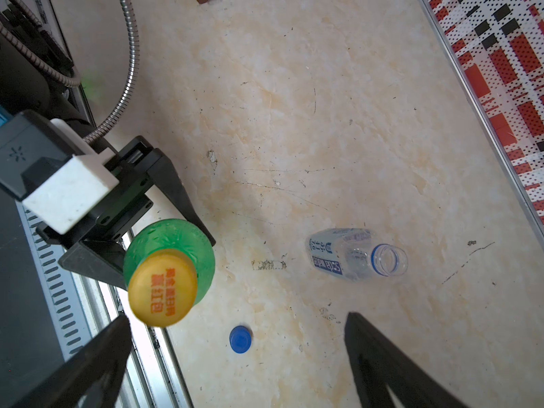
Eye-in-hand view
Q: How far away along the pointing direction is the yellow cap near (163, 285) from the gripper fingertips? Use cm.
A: 0.8 centimetres
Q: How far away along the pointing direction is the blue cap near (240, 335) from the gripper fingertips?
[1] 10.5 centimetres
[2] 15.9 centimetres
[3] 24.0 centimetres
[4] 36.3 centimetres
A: 2
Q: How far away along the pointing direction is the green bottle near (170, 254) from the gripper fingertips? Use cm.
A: 1.7 centimetres
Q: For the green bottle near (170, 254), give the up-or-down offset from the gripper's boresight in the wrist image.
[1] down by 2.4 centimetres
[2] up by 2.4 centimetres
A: 2
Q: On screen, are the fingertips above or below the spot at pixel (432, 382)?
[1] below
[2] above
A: 2
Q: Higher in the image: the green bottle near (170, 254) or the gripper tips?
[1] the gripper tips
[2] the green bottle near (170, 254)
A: 2
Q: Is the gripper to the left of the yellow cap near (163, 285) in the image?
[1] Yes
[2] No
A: 2
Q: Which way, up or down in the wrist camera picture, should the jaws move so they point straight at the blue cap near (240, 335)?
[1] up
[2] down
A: 2
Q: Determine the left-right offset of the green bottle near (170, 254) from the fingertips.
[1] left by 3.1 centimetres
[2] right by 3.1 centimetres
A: 1
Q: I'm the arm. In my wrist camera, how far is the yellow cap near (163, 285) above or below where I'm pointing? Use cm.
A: up by 1.5 centimetres
